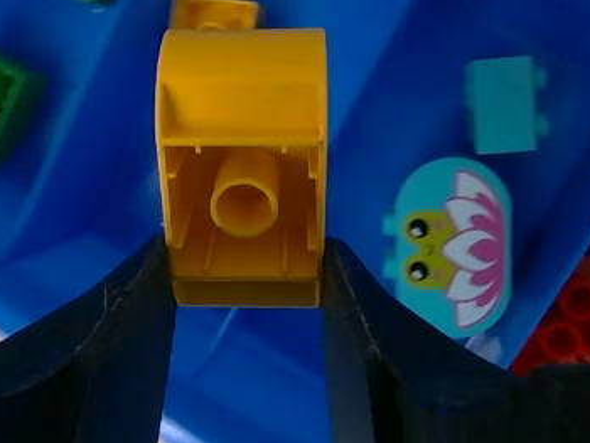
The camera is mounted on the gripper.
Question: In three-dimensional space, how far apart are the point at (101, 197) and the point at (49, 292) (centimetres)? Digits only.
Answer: 6.1

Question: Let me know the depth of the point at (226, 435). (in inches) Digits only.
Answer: 8.3

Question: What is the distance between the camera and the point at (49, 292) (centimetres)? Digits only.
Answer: 23.1

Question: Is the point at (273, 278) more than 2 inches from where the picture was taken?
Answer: yes

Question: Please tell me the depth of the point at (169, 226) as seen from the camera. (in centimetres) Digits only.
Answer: 13.4

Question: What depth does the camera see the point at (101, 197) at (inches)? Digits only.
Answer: 11.1

